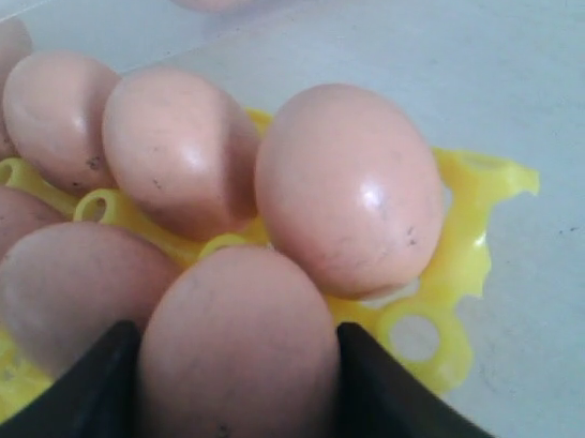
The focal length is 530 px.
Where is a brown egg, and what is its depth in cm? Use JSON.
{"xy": [238, 365], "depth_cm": 8.9}
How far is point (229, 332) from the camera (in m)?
0.09
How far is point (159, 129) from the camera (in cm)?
13.1
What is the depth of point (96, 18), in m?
0.22
